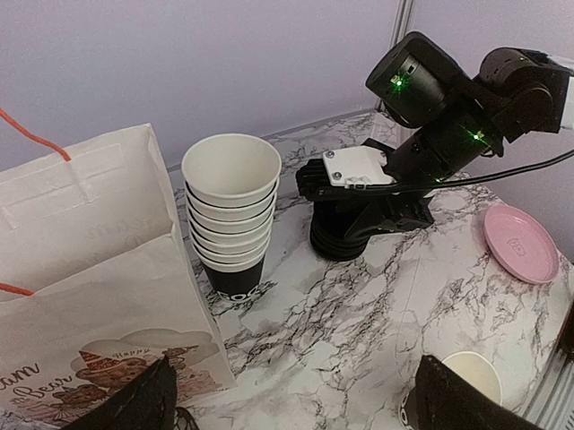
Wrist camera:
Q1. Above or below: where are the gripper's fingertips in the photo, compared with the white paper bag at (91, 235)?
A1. below

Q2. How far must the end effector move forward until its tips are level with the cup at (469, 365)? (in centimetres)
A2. 10.3

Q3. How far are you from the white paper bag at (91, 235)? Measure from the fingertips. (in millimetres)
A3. 212

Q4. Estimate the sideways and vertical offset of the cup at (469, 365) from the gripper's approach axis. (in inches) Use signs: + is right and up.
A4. 7.0, -5.9

